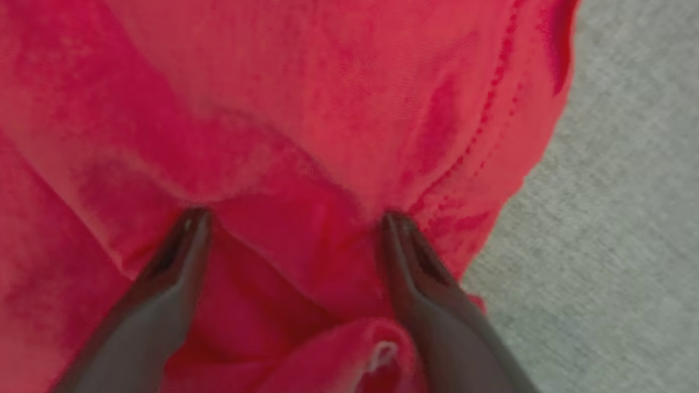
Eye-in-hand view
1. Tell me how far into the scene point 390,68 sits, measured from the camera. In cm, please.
It's roughly 8.5 centimetres from the lens.
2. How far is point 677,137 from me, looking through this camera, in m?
It's roughly 0.101 metres from the lens.
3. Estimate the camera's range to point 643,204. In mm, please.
I'd say 105 millimetres.
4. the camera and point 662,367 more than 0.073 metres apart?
Yes.
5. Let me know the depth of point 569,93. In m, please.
Approximately 0.093 metres.
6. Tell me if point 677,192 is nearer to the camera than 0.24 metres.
Yes.
